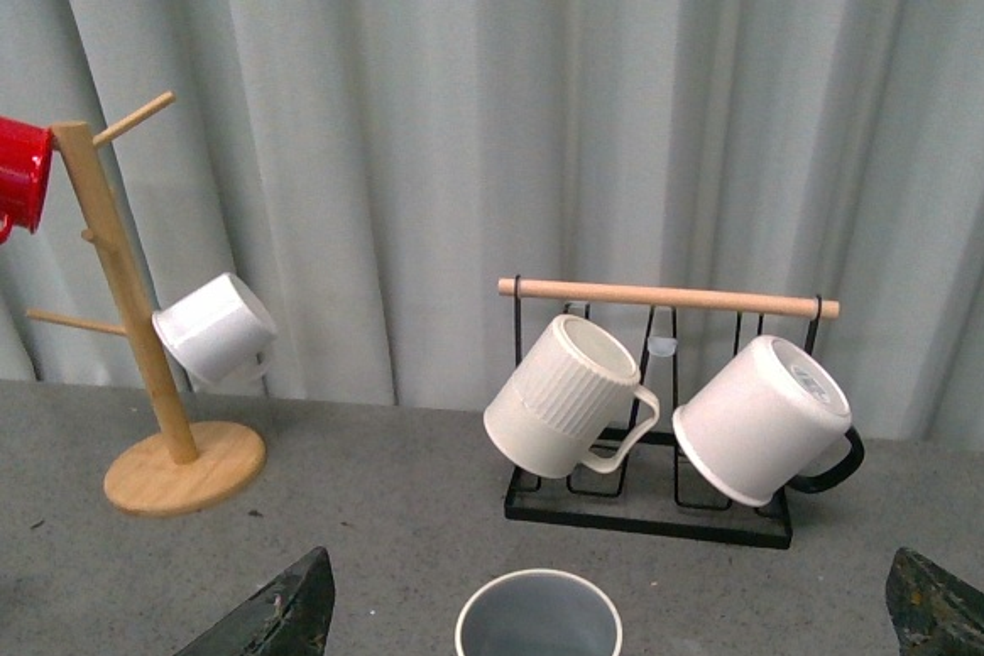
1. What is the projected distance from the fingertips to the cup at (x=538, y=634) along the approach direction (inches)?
7.7
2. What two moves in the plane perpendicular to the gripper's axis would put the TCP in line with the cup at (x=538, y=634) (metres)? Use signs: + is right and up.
(-0.011, -0.233)
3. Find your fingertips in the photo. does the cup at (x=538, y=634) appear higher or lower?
lower
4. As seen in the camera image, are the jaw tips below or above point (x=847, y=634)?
above
